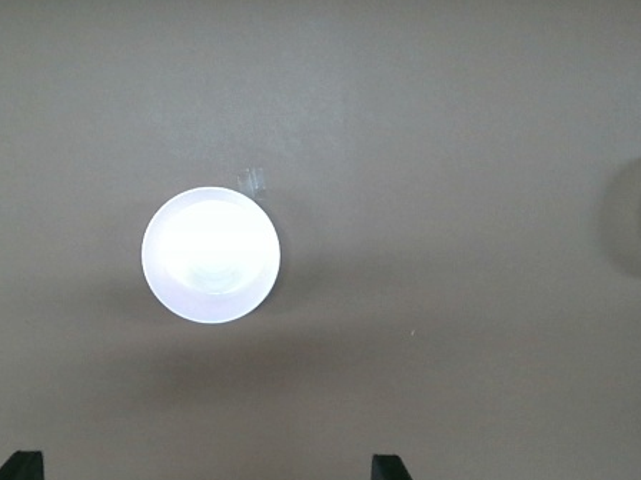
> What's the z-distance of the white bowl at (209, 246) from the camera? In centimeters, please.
52.2cm
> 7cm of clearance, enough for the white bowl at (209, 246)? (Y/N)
N
